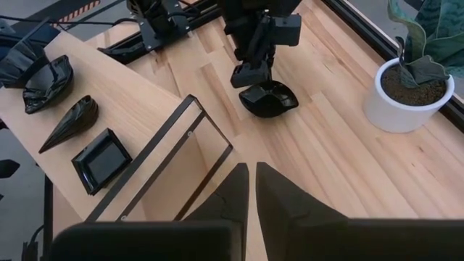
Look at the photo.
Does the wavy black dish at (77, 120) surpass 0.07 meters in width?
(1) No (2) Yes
(1)
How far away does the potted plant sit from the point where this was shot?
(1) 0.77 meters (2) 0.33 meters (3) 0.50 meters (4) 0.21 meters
(2)
